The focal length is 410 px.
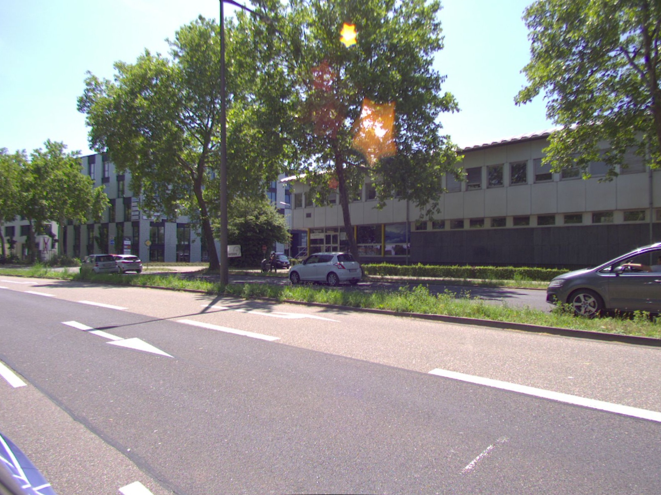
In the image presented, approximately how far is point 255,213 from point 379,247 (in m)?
14.6

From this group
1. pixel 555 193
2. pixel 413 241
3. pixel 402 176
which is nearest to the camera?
pixel 402 176

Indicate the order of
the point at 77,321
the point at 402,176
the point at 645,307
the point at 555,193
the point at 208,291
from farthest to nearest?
the point at 555,193 > the point at 402,176 > the point at 208,291 > the point at 77,321 > the point at 645,307

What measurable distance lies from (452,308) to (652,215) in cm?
1937

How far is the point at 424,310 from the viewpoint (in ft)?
30.8

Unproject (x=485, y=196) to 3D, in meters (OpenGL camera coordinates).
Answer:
(10.50, 3.33, -27.73)

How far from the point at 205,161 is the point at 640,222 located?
2726cm

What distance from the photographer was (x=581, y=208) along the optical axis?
23.9 metres

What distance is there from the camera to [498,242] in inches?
1091

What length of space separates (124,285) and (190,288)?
5.55m

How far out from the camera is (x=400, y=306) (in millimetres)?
9749

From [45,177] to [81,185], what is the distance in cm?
435

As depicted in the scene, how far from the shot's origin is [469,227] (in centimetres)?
2916

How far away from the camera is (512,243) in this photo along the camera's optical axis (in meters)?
27.0

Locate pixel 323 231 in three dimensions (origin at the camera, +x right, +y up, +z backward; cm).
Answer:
(-65, 153, -3929)

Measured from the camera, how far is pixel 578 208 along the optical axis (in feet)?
78.7

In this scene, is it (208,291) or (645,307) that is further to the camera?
(208,291)

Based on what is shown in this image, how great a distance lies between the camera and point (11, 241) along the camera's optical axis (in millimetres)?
78376

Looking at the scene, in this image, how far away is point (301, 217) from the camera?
40.3 metres

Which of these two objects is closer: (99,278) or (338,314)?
(338,314)

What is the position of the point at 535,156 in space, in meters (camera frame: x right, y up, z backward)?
(12.86, 5.51, -25.68)

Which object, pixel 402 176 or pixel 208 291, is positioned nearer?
pixel 208 291

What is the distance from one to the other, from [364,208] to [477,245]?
33.2 ft
